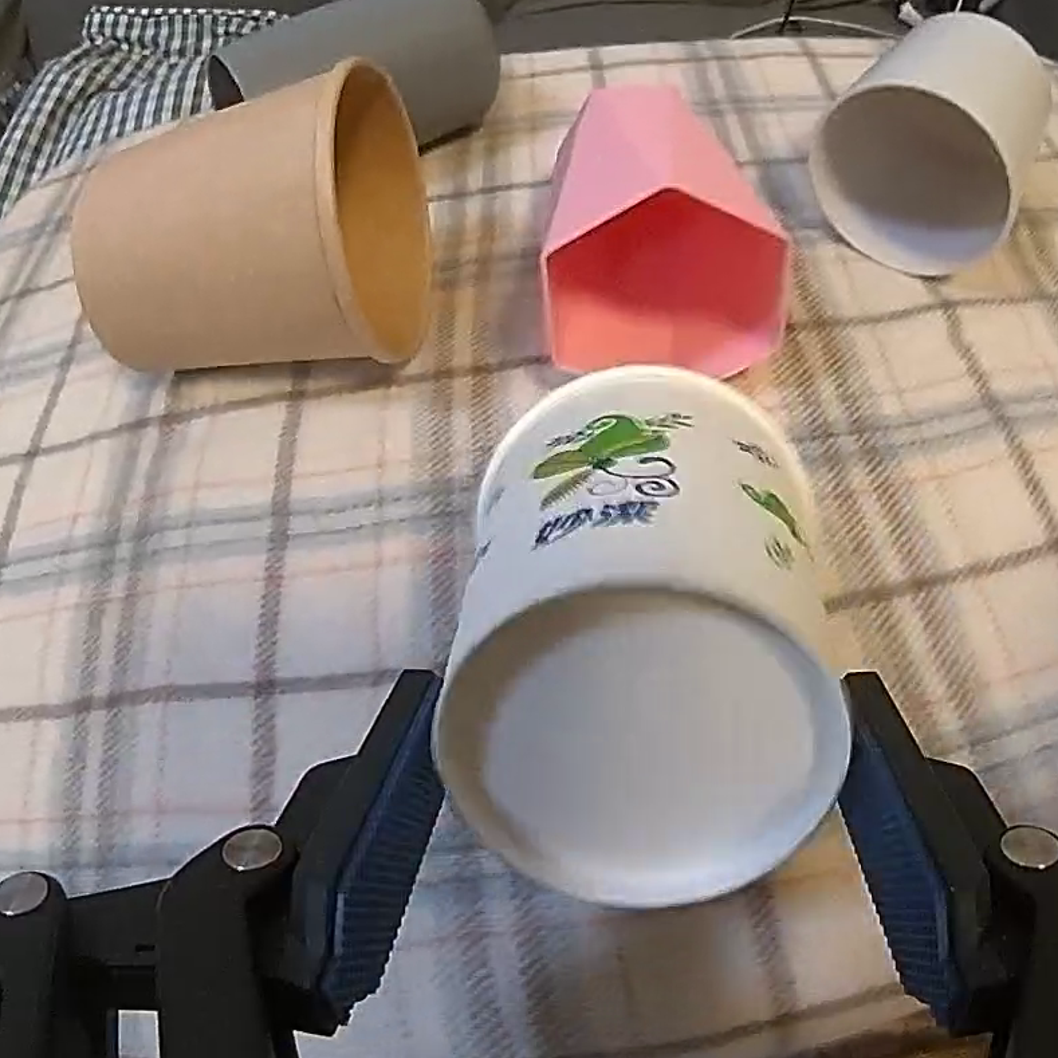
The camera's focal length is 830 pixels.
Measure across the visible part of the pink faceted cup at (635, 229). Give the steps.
Physical span ≈ 5.9 cm
Edges: (546, 226), (786, 235)
Span in pixels = sqrt((786 - 546)^2 + (235 - 226)^2) = 240 px
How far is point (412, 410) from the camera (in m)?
0.227
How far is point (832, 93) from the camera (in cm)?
33.7
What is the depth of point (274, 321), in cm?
19.6
